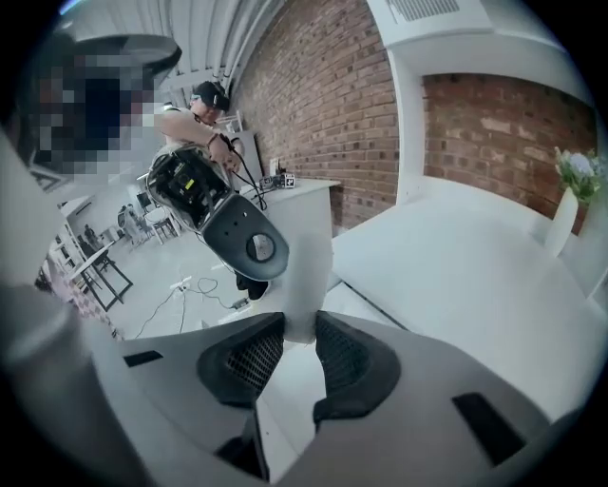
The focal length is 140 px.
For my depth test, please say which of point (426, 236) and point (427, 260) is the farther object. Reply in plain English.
Point (426, 236) lies farther out.
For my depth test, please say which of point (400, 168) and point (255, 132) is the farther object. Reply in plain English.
Point (255, 132) lies farther out.
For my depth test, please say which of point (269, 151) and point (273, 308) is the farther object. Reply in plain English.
Point (269, 151) lies farther out.
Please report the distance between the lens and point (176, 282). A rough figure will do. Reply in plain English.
About 1215 mm from the camera.
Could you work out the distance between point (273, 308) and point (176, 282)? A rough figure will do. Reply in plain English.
Around 1180 mm.
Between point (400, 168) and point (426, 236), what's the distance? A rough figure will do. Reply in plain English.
roughly 221 mm
